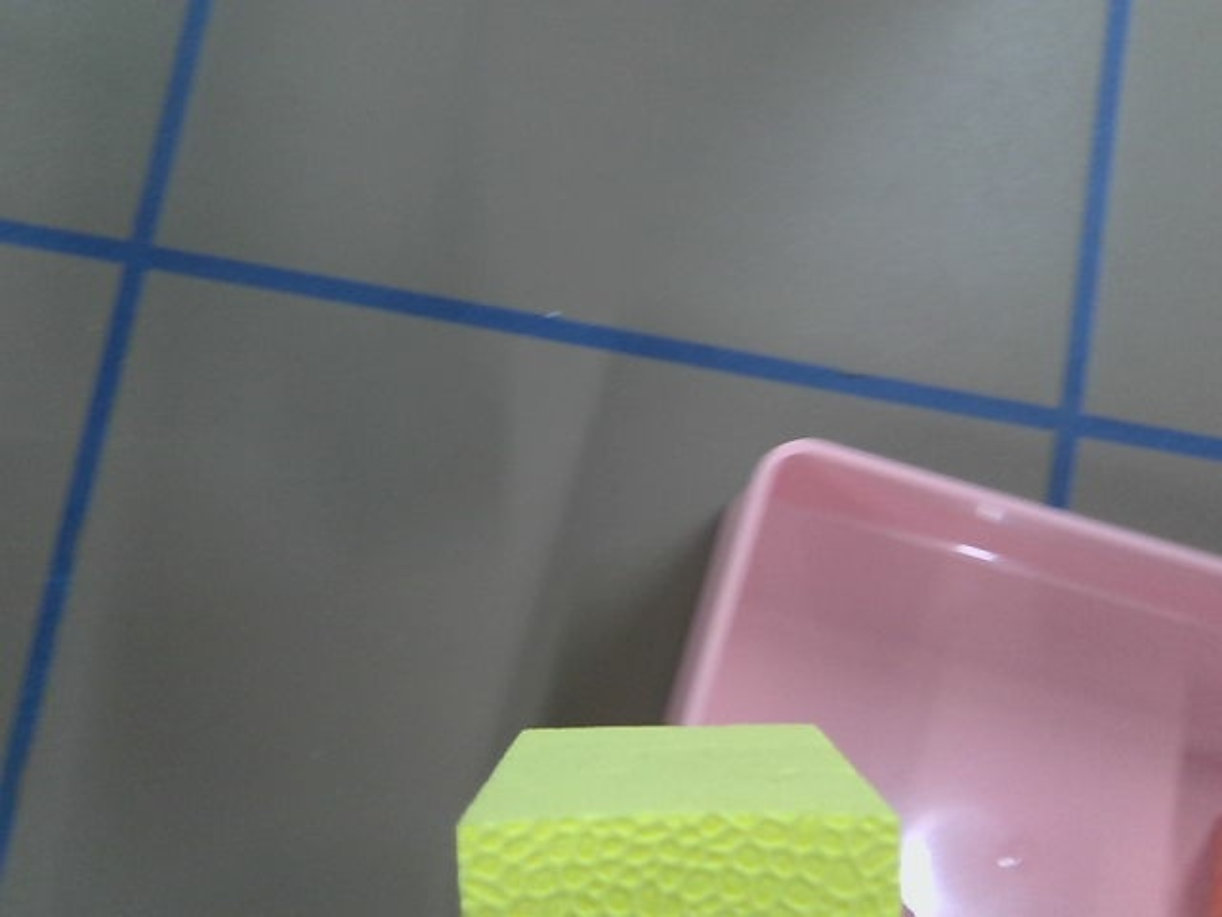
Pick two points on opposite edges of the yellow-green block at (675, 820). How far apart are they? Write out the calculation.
True span ≈ 6.4 cm
Edge pixels: (461, 820), (896, 820)
Span in pixels = 896 - 461 = 435 px
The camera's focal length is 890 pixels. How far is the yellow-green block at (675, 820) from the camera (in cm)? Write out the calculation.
Distance = focal length × true span / span in pixels = 890 × 6.4 / 435 = 13.1 cm
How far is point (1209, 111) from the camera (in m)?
0.393
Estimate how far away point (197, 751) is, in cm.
36.7
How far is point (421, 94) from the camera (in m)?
0.387
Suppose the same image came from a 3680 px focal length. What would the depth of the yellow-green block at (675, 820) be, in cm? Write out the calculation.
Distance = focal length × true span / span in pixels = 3680 × 6.4 / 435 = 54.1 cm
